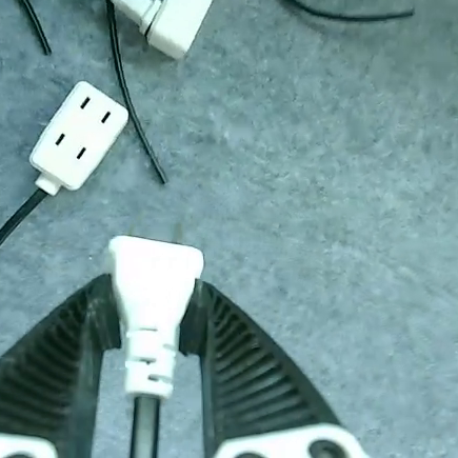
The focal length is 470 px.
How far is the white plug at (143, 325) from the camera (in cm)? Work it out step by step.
Real size ≈ 4.0 cm
Endpoints: (132, 394), (158, 241)
Apparent size = √((158 - 132)² + (394 - 241)²) = 155 px
Distance = focal length · real size / apparent size = 470 · 4.0 / 155 = 12.1 cm
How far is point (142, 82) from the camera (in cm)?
25.2
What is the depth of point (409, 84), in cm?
27.1
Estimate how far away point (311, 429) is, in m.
0.080
